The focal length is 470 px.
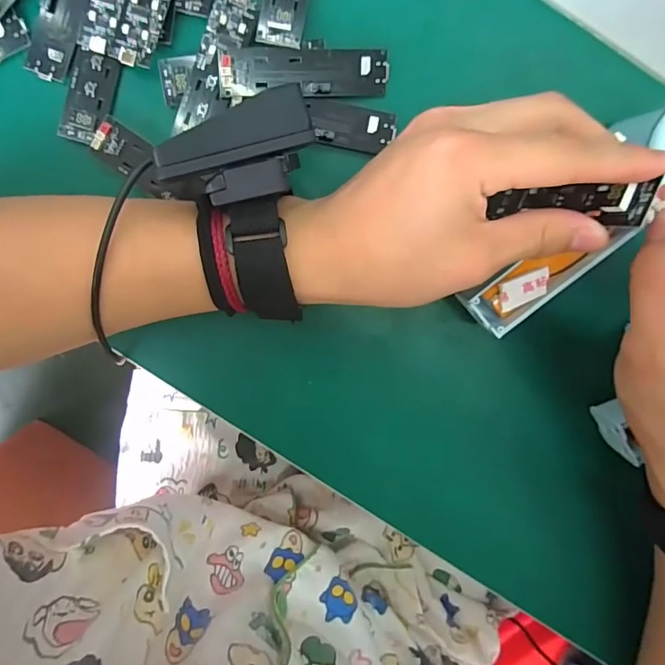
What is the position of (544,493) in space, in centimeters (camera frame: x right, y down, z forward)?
(12.7, 9.6, 31.6)

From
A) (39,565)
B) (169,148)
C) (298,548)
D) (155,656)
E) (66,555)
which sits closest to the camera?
(169,148)

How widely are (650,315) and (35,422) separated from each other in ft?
3.700

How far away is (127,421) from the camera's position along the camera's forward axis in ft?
1.534

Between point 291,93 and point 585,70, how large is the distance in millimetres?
173

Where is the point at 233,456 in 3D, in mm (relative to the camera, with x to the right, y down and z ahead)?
(-98, 115, 449)

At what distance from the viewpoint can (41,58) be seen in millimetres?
228

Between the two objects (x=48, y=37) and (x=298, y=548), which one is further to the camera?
(x=298, y=548)

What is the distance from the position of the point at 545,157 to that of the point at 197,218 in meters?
0.145

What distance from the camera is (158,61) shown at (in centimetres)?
23.2

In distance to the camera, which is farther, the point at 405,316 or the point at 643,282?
the point at 405,316

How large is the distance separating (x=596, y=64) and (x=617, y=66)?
11 millimetres

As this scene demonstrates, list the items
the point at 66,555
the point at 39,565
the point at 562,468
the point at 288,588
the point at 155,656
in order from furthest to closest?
1. the point at 288,588
2. the point at 562,468
3. the point at 155,656
4. the point at 66,555
5. the point at 39,565

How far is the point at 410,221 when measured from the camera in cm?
18.7

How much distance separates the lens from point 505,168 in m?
0.179

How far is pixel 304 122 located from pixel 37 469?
1.098 meters

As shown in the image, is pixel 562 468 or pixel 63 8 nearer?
pixel 63 8

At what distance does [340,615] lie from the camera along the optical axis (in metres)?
0.372

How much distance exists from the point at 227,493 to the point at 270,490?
48 mm

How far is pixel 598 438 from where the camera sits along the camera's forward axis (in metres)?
0.302

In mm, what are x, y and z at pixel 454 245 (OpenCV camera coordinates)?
(48, -37, 193)

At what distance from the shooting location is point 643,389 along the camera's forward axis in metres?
0.212

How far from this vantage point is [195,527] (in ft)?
1.062
